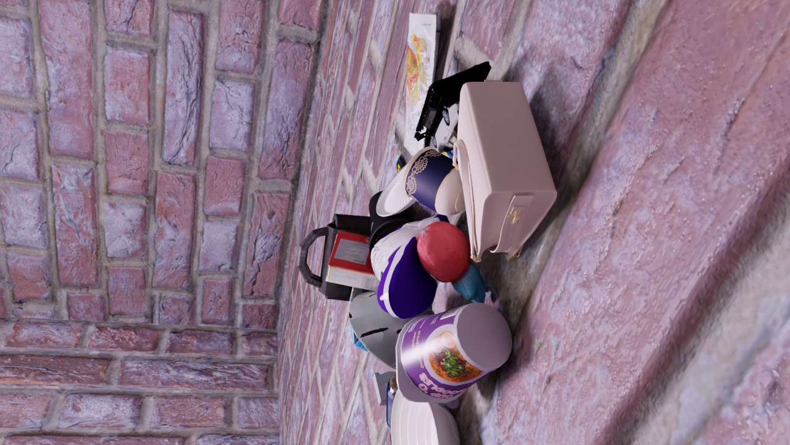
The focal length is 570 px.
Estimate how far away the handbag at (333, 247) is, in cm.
128.6
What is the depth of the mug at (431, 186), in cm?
86.2
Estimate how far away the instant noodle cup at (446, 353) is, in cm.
72.8
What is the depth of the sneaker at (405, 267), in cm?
82.5
